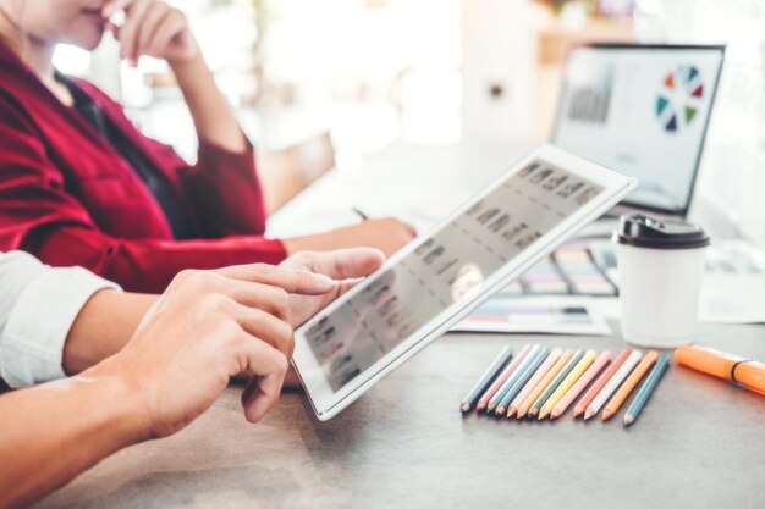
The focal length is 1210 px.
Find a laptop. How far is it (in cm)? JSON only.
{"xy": [633, 142], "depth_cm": 141.1}
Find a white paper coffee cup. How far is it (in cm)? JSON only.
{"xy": [659, 278], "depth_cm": 94.2}
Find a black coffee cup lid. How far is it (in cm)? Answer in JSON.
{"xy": [659, 233], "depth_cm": 93.5}
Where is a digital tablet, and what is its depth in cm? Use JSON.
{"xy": [449, 272], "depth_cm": 87.7}
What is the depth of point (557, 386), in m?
0.848
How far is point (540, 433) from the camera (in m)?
0.799
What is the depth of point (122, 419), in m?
0.735
